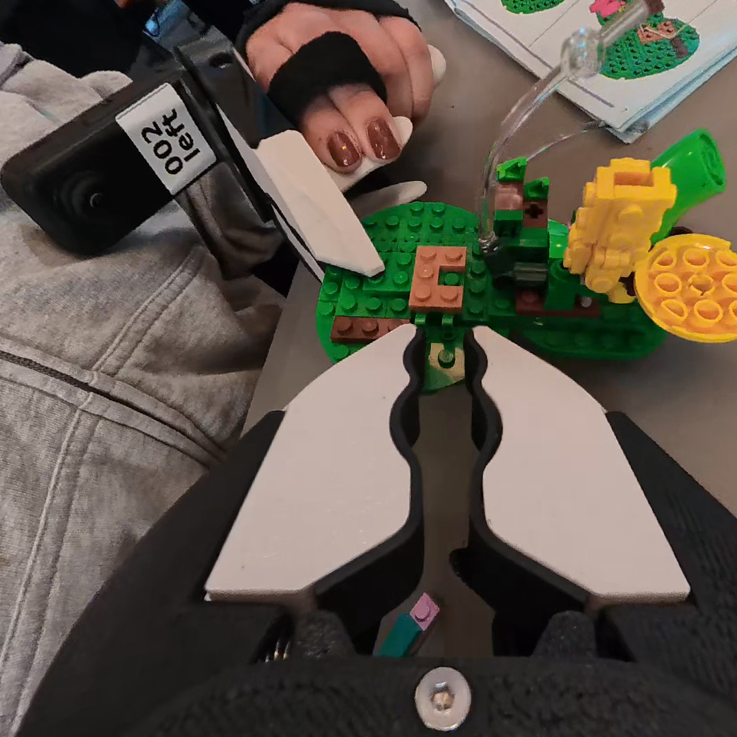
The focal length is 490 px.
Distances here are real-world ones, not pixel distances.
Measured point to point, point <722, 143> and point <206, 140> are 0.227 m apart.
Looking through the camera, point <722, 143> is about 0.149 m away.
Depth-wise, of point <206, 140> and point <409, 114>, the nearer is point <409, 114>.
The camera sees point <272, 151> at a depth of 0.160 m.
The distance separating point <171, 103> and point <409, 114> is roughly 0.108 m.
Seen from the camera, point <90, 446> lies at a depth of 0.225 m.
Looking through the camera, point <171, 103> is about 0.235 m away.
